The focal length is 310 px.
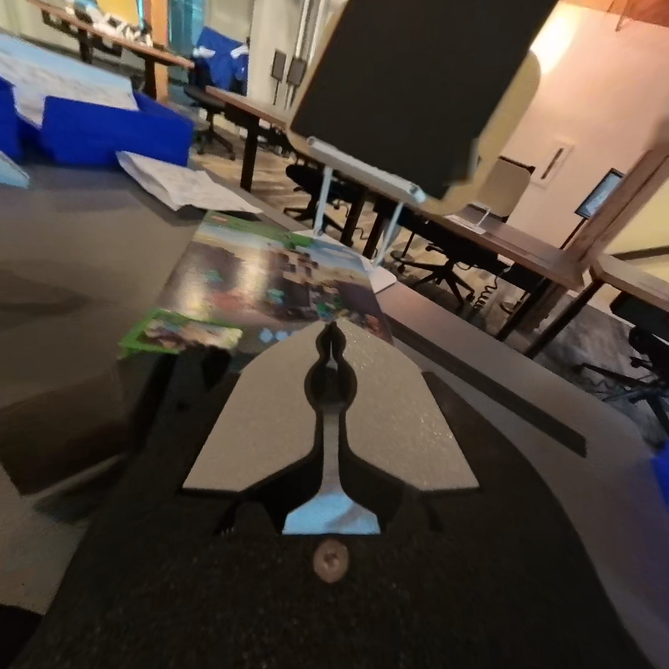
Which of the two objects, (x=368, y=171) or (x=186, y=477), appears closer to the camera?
(x=186, y=477)

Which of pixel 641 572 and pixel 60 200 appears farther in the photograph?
pixel 60 200

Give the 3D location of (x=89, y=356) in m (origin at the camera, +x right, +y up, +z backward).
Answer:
(-0.214, -0.020, -0.268)

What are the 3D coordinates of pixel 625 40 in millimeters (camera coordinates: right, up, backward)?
(4131, 4168, -4571)

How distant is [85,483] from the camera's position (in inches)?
7.64

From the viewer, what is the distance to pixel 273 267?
30.5cm

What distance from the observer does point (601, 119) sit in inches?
195.41

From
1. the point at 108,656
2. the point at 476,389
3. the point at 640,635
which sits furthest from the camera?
the point at 476,389

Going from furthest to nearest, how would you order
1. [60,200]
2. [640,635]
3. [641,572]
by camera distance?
1. [60,200]
2. [641,572]
3. [640,635]

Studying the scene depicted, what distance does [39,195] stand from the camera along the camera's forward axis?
0.447 m

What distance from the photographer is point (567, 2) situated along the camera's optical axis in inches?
187.87

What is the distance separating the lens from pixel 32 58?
0.590 meters

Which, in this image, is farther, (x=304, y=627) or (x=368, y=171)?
(x=368, y=171)

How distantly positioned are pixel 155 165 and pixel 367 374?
0.680m

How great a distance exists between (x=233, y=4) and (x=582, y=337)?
6077mm

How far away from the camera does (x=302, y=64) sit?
14.326ft

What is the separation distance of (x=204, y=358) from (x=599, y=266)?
68.90 inches

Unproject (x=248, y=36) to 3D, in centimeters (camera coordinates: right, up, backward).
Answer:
(-116.8, 406.7, -436.2)

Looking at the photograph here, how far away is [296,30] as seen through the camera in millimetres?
4553

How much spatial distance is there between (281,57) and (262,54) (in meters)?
0.268

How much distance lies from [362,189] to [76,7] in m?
2.937

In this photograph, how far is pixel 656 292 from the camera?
1.284m

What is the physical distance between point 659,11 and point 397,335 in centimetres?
683.5
